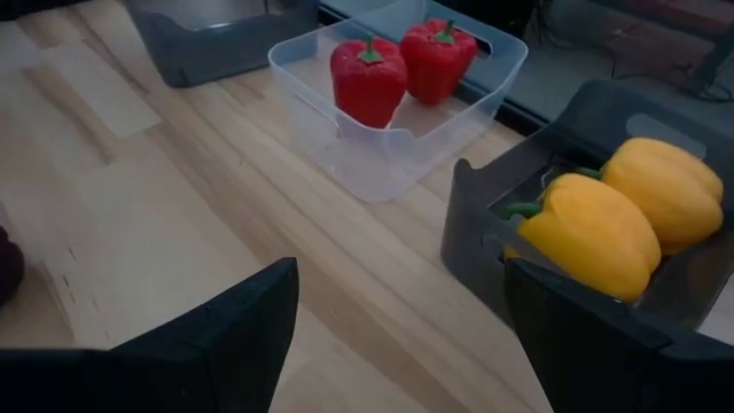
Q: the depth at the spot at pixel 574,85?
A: 1981 millimetres
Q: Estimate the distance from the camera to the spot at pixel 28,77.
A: 385 millimetres
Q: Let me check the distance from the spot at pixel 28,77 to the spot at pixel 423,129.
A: 414 millimetres
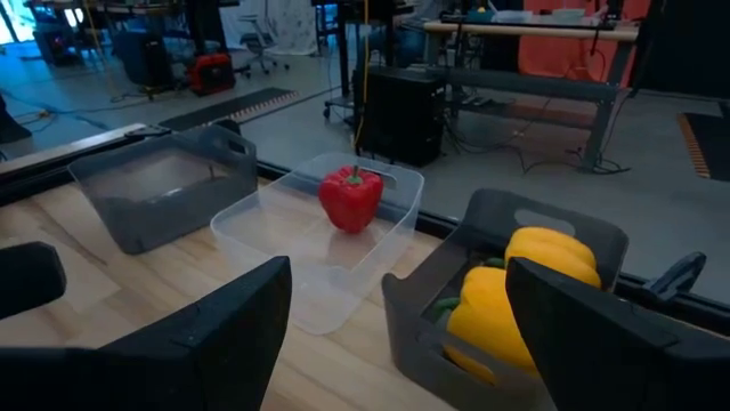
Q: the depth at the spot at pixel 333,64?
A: 5164 millimetres
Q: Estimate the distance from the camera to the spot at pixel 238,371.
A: 73 millimetres
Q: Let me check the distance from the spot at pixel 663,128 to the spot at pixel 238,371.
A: 3749 millimetres
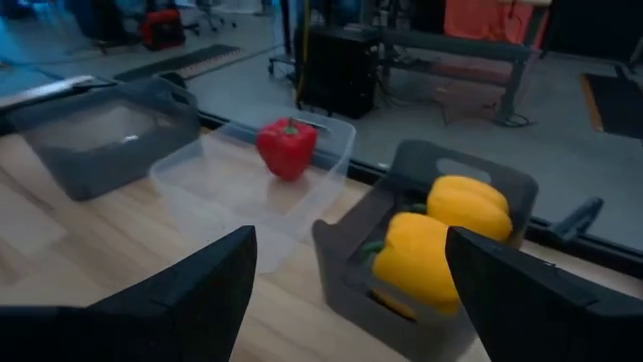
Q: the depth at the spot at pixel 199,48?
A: 4021 millimetres
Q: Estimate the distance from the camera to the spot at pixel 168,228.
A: 361 millimetres
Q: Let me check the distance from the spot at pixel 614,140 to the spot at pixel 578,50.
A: 1844 millimetres
